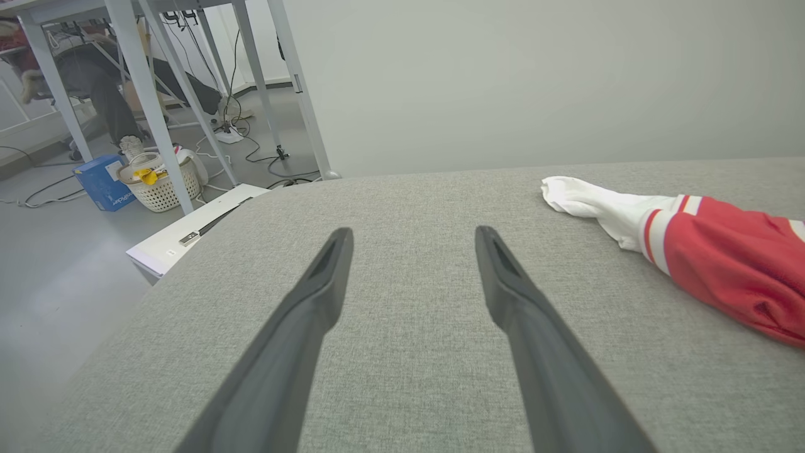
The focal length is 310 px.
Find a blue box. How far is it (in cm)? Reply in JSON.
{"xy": [104, 182], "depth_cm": 117.3}
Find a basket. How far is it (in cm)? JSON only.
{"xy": [157, 185], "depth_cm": 109.1}
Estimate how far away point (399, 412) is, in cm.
15.8
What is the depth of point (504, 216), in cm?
27.4
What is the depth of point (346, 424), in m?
0.158
